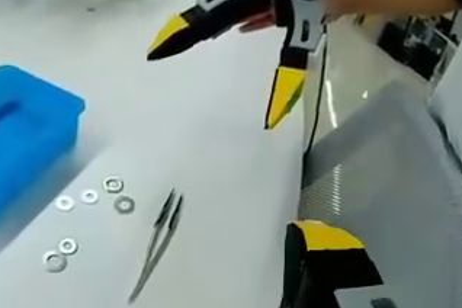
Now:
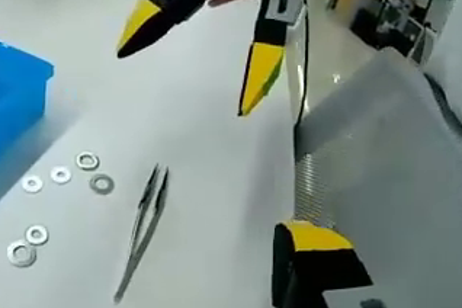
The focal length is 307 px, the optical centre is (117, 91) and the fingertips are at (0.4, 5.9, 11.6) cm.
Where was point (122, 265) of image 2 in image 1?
[137, 274]
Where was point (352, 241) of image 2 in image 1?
[363, 241]
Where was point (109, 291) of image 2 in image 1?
[124, 296]
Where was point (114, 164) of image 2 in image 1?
[136, 188]
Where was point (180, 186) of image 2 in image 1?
[193, 209]
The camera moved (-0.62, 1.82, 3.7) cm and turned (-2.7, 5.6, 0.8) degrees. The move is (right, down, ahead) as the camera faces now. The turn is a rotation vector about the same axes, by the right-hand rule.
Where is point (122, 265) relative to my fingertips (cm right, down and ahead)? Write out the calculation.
Match in image 1: (137, 274)
Lens distortion: too large to triangulate
Depth by eye ≈ 18.0 cm
Right of the camera ≈ 0.3 cm
Down from the camera ≈ 11.5 cm
From the fingertips = (right, down, depth) - fingertips = (0.3, 11.5, 18.0) - (0.4, 5.9, 11.6) = (-0.1, 5.6, 6.4) cm
Would the fingertips close on that exact spot? no
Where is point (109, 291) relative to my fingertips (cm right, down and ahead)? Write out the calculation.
Match in image 1: (124, 296)
Lens distortion: too large to triangulate
Depth by eye ≈ 16.4 cm
Right of the camera ≈ -0.5 cm
Down from the camera ≈ 12.6 cm
From the fingertips = (right, down, depth) - fingertips = (-0.5, 12.6, 16.4) - (0.4, 5.9, 11.6) = (-0.9, 6.7, 4.8) cm
Would the fingertips close on that exact spot? no
